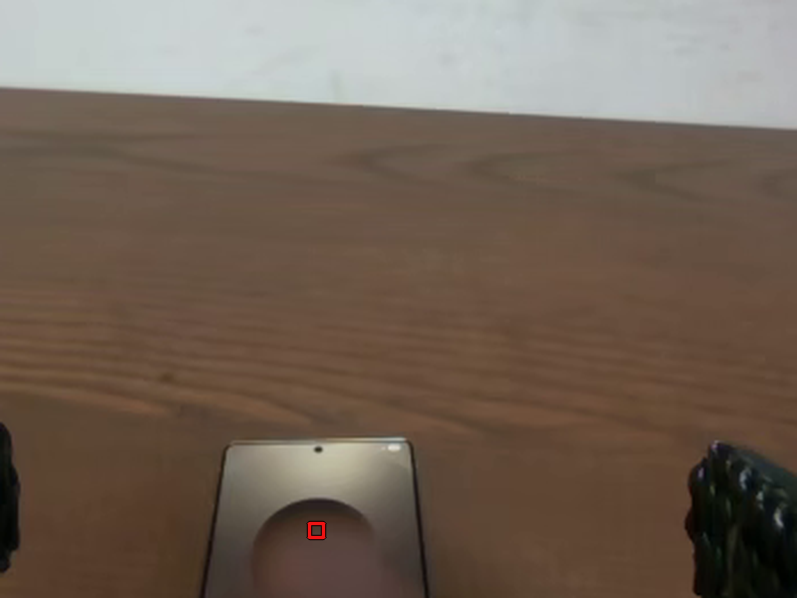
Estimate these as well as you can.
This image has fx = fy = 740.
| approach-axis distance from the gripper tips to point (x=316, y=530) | 5.0 inches |
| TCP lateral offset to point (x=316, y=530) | left 0.7 inches |
